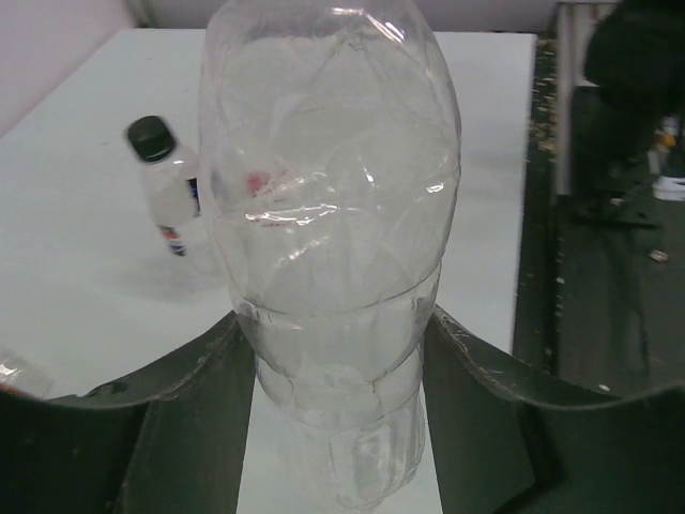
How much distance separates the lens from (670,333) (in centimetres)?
30.8

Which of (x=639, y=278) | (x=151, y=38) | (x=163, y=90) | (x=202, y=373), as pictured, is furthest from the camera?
(x=151, y=38)

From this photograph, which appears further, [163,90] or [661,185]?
[163,90]

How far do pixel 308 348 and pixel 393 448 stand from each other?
5.9cm

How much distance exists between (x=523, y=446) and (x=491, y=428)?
13mm

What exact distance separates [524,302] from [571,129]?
22.4cm

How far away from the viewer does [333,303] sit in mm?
108

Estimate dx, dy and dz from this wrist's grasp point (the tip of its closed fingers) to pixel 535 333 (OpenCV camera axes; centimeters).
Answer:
(15.0, 4.0, 17.6)

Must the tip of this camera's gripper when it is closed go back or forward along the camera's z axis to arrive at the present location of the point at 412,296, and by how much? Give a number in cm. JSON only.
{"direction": "back", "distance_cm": 3.2}

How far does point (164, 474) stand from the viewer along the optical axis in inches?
2.66

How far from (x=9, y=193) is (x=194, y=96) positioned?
26.2cm

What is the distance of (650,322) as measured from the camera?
0.314 meters

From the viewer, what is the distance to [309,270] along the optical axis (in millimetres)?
105

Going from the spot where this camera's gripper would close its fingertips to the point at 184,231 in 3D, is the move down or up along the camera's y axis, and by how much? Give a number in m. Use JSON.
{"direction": "up", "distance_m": 0.040}

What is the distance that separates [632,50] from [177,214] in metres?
0.364

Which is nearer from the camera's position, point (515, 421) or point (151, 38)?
point (515, 421)

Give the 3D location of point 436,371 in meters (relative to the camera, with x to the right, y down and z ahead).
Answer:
(0.025, 0.031, 0.118)

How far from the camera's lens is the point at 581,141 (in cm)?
41.1

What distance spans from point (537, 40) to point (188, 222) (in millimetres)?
531

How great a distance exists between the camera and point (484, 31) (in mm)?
636

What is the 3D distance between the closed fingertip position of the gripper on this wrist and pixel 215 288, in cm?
26.9

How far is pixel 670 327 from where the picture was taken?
310 mm

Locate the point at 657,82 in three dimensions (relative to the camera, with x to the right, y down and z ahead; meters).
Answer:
(0.231, -0.132, 0.308)

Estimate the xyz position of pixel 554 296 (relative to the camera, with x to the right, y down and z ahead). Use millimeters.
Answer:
(171, 29, 341)

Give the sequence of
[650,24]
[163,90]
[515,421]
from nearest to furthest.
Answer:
[515,421], [650,24], [163,90]

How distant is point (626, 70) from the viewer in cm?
31.6

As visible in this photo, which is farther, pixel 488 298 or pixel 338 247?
pixel 488 298
